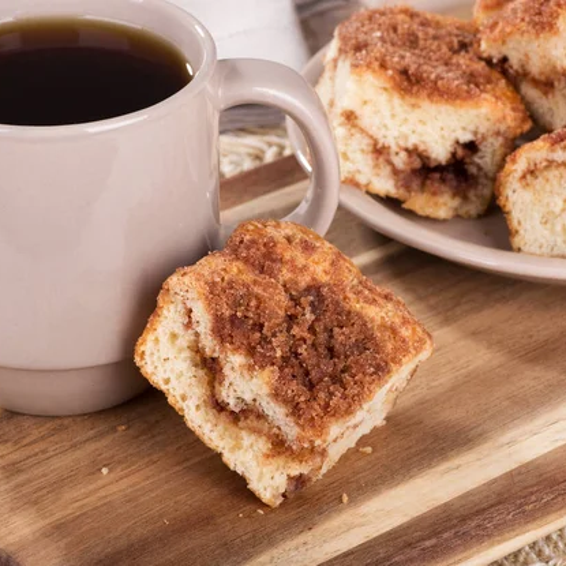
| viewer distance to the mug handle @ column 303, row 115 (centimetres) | 47.7 |
